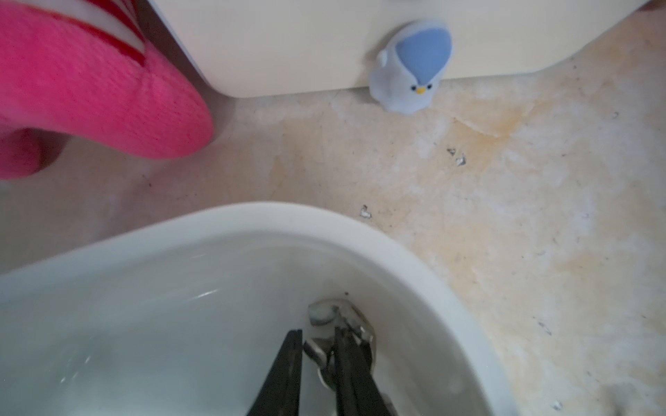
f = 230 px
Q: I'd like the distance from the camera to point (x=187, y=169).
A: Approximately 114 mm.
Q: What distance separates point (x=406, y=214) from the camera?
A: Roughly 112 mm from the viewpoint.
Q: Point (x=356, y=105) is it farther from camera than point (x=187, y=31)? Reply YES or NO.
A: YES
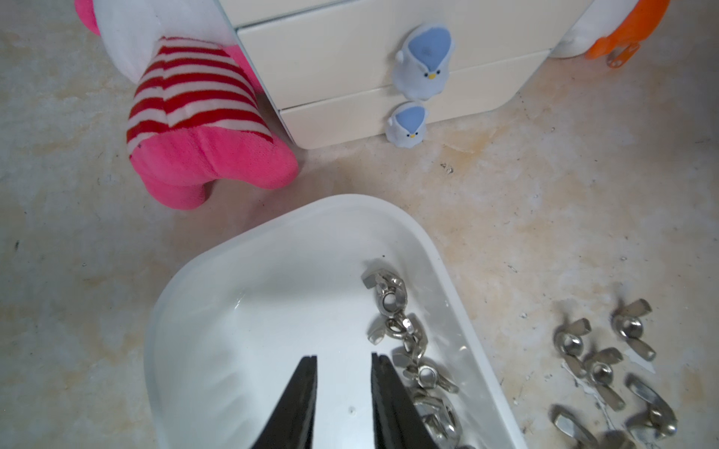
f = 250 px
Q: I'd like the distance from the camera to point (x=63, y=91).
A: Approximately 245 mm.
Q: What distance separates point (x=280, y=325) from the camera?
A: Roughly 189 mm from the viewpoint.
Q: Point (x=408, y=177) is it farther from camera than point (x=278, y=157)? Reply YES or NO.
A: YES
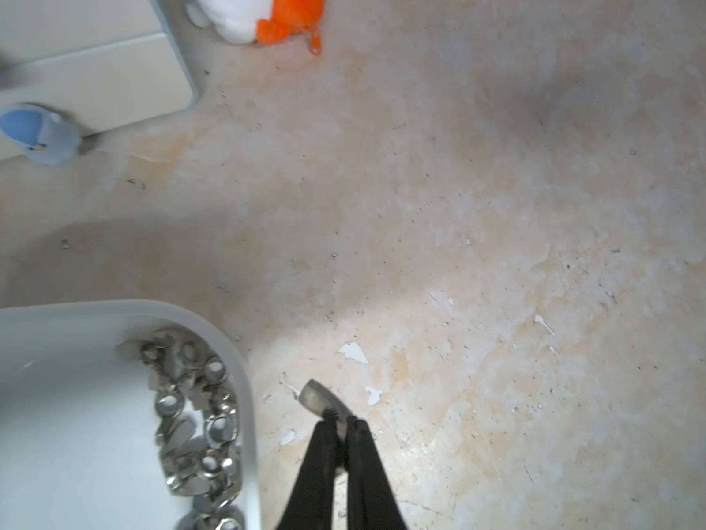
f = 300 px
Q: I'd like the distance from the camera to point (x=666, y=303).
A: Approximately 238 mm.
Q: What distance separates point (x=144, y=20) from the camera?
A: Roughly 145 mm from the viewpoint.
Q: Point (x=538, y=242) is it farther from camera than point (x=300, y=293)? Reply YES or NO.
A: YES
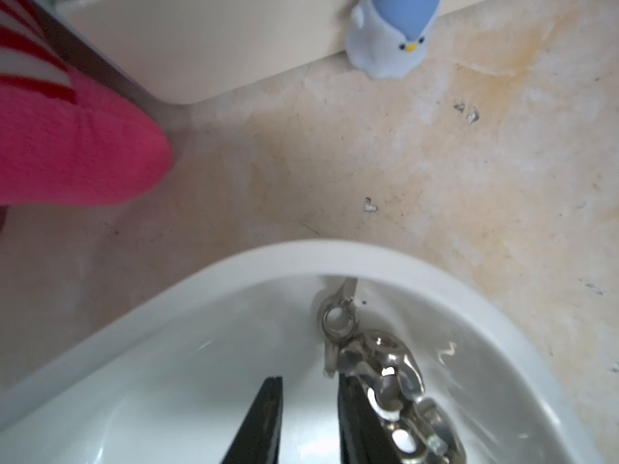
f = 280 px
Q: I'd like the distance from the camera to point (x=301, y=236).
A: Approximately 116 mm.
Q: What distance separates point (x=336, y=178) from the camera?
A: Roughly 115 mm from the viewpoint.
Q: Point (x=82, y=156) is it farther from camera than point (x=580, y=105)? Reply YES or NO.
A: NO
